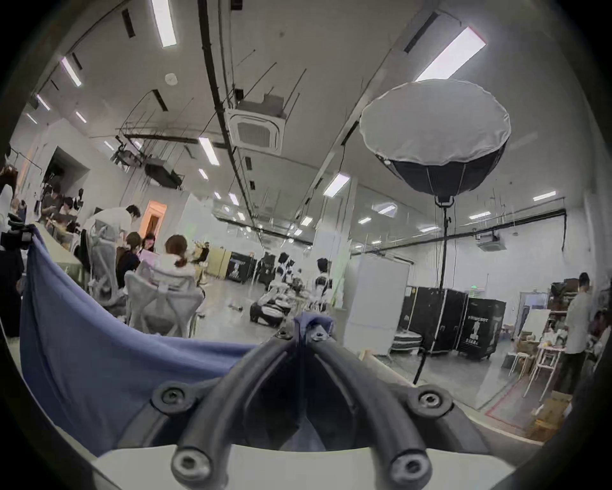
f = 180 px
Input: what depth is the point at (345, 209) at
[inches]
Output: 239.8 in.
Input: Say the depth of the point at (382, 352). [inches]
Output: 105.9 in.
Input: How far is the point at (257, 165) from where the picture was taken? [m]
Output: 6.299 m.
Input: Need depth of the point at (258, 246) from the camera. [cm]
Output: 726.4 cm.
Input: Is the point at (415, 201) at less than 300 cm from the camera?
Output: No.
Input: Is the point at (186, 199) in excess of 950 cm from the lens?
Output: No.
